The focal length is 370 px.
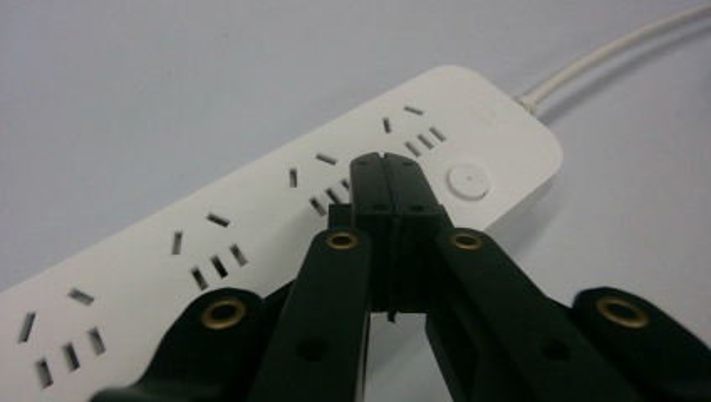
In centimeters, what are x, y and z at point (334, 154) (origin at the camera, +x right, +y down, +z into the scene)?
(-0.8, -1.7, 13.2)

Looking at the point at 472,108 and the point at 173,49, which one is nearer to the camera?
the point at 472,108

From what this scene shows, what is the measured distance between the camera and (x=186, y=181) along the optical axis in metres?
0.160

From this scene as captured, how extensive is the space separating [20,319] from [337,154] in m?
0.103

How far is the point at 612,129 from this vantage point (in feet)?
0.627

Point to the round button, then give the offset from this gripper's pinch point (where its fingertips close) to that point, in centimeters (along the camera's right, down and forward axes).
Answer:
[467,180], offset (3.0, -0.9, 1.7)

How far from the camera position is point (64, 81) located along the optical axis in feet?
0.622

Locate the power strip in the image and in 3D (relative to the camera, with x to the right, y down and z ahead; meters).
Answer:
[243,226], at (-0.035, 0.008, 0.115)

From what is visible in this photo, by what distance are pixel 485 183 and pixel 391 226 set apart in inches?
2.38

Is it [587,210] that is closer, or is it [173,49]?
[587,210]

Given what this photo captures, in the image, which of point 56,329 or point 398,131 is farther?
point 398,131

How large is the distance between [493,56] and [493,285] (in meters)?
0.193

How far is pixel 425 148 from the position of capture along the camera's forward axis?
0.137 meters

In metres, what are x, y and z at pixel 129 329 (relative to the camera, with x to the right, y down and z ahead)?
(-0.061, 0.034, 0.097)

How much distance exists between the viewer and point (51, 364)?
0.092 metres

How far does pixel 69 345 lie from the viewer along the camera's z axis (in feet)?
0.313

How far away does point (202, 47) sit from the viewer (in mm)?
209

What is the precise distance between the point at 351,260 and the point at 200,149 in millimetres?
127

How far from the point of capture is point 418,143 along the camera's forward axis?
0.454 feet
